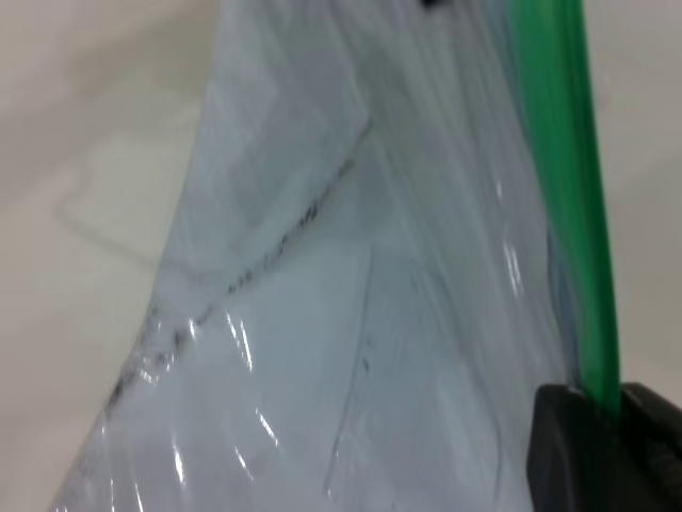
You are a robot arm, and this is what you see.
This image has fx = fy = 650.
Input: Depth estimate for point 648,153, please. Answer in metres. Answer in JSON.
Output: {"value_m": 0.259}
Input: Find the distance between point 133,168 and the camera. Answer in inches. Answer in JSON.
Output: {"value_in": 12.0}
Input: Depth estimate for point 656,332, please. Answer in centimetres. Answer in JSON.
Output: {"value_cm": 23.8}
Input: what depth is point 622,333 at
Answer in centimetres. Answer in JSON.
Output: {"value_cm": 24.0}
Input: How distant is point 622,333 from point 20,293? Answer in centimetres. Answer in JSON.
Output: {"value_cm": 25.8}
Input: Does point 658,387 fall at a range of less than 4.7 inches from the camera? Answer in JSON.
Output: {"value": false}
